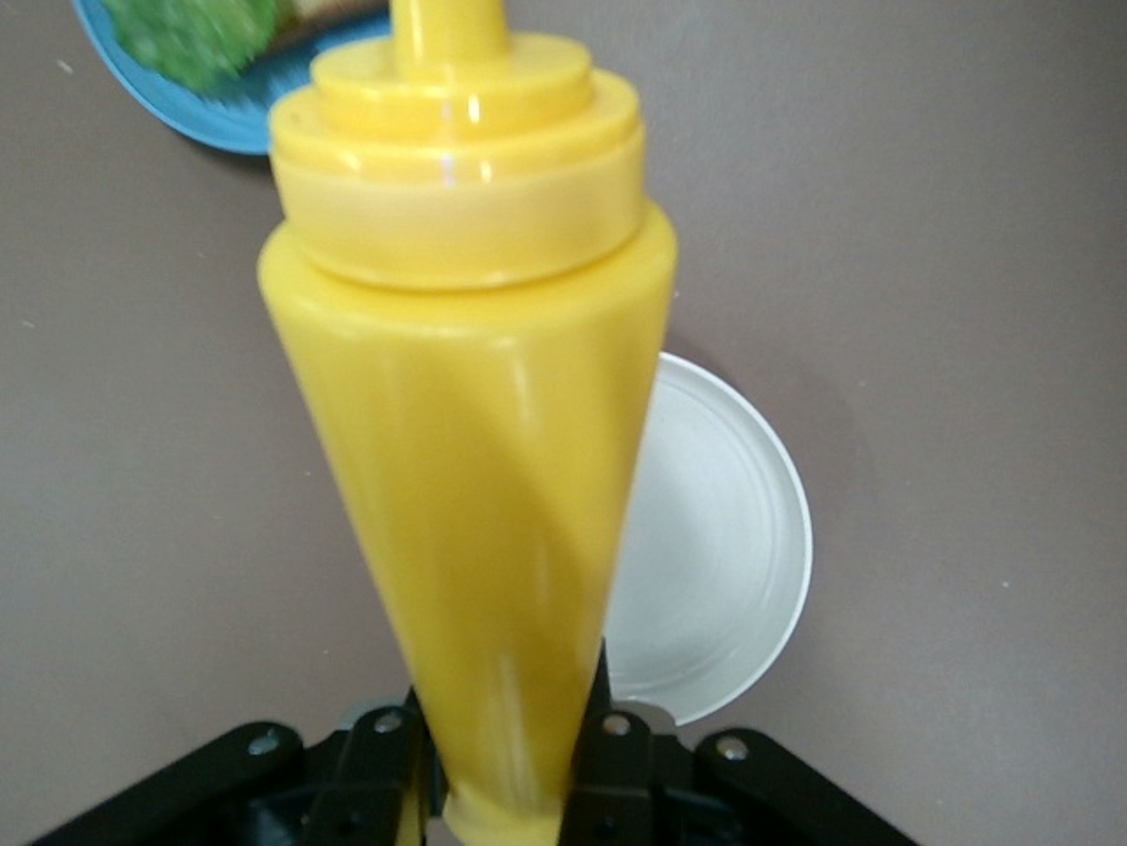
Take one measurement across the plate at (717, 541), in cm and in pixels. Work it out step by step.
Actual span ≈ 16.4 cm
Opposite edges: (682, 724), (748, 403)
Apparent span = sqrt((748 - 682)^2 + (724 - 403)^2) = 328 px
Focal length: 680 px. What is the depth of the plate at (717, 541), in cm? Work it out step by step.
Depth = focal length * actual span / apparent span = 680 * 16.4 / 328 = 34.0 cm
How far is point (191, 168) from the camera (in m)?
0.349
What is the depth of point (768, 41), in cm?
30.3
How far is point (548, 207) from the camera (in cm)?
6.7
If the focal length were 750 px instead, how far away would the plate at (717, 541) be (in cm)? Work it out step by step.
Depth = focal length * actual span / apparent span = 750 * 16.4 / 328 = 37.5 cm
